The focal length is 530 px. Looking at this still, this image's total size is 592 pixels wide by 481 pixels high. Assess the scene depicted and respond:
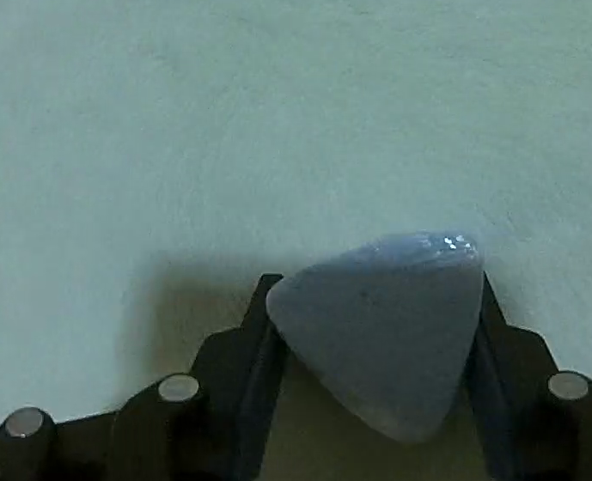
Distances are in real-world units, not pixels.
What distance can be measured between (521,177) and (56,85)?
0.143 meters

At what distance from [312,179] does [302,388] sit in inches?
2.12

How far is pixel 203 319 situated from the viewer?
0.137 m

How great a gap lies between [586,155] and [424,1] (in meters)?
0.064

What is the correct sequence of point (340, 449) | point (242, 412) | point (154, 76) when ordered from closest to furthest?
point (242, 412), point (340, 449), point (154, 76)

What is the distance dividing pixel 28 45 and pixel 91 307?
3.62 inches

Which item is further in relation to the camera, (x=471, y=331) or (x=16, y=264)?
(x=16, y=264)

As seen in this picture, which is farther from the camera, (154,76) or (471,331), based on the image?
(154,76)

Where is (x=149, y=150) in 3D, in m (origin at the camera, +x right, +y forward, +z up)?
(-0.042, 0.145, 0.024)

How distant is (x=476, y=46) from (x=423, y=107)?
0.080ft

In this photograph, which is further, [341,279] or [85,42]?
[85,42]

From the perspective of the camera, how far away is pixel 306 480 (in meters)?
0.129

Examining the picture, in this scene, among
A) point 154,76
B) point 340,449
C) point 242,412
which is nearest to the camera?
point 242,412

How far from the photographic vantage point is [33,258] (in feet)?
0.484

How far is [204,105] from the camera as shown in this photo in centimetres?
14.4

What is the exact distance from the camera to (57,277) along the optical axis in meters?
0.146

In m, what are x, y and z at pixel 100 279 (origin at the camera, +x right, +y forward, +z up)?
(-0.055, 0.143, -0.012)

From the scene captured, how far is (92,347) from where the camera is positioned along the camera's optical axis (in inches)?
5.56

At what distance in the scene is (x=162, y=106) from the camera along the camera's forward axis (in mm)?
146

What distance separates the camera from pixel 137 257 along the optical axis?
0.142 metres

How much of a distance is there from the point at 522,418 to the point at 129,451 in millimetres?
58

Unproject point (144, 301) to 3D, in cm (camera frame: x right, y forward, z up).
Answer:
(-4.1, 14.0, -1.7)

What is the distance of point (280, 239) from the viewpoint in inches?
5.37
